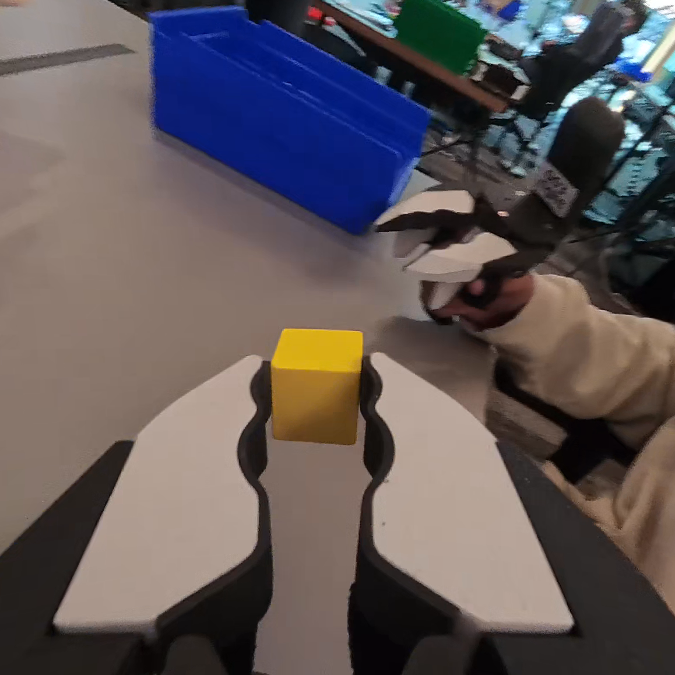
The depth at the point at 485,584 is 6.3 centimeters.
The depth at the point at 217,107 is 52.0 centimeters.
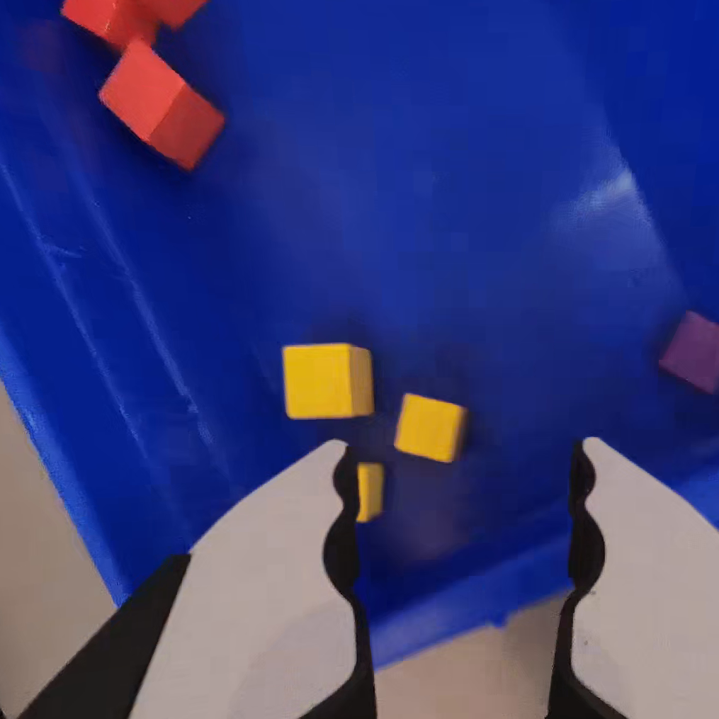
The depth at the point at 686,139 is 20.1 centimeters.
The depth at the point at 686,65 is 19.3 centimeters.
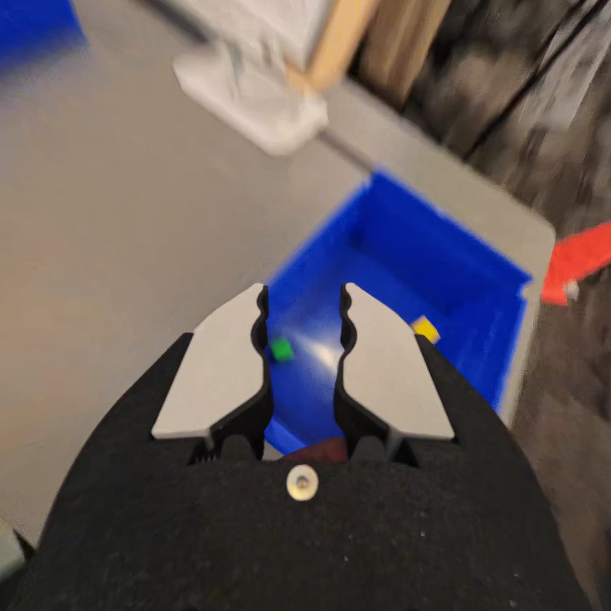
The depth at the point at 589,242 is 121.7 centimeters.
The depth at the point at 555,432 is 114.1 centimeters.
